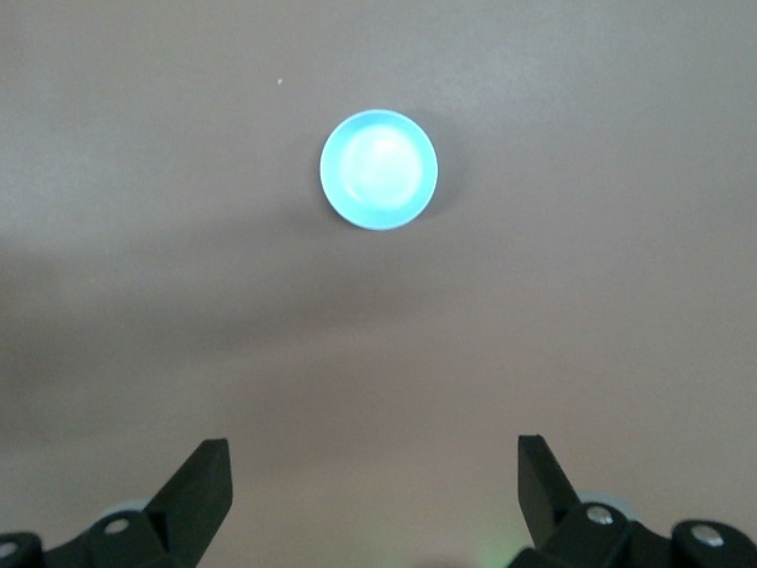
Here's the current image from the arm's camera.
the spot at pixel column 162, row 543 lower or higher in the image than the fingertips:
lower
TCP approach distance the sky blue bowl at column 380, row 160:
38.4cm
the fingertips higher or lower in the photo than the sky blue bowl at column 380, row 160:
lower
